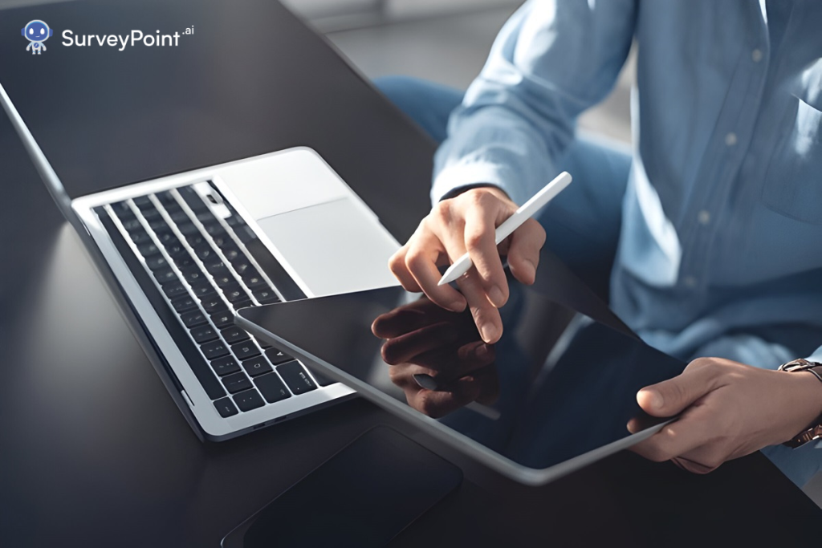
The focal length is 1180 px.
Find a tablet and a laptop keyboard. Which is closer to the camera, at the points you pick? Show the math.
Tablet: pixel (481, 382), depth ≈ 86.8 cm
Laptop keyboard: pixel (212, 294), depth ≈ 99.0 cm
Compare the depths: 86.8 < 99.0
Answer: tablet
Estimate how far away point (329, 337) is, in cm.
88.2
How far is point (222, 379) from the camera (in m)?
0.92
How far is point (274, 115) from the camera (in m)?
1.29
